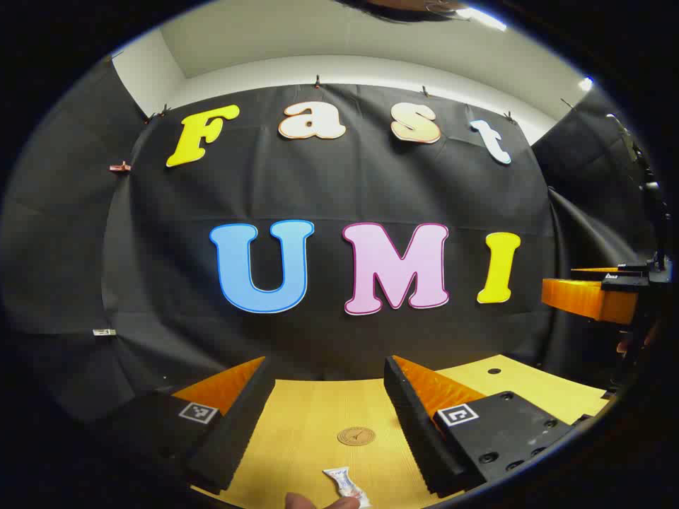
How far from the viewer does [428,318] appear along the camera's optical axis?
2.291 feet

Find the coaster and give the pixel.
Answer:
(356, 436)

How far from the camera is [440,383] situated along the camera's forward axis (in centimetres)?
9.6

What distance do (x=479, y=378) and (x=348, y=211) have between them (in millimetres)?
820

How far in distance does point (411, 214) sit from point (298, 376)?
2.516 ft

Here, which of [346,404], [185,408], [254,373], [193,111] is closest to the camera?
[185,408]

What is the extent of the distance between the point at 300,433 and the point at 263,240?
2.091ft

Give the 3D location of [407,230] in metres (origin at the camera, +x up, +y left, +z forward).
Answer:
(0.088, -0.214, 0.692)

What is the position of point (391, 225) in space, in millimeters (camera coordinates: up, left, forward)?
(102, -162, 689)

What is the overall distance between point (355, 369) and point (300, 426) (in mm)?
333

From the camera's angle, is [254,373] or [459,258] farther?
[459,258]

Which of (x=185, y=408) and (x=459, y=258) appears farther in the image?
(x=459, y=258)

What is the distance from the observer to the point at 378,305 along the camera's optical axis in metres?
0.679

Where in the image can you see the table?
(298, 431)

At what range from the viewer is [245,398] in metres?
0.082

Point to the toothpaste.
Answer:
(347, 486)

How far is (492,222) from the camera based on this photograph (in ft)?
2.310

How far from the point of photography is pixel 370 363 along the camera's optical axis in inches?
28.01

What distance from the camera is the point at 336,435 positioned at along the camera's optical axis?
40.1 centimetres

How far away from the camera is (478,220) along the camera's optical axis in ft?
2.300
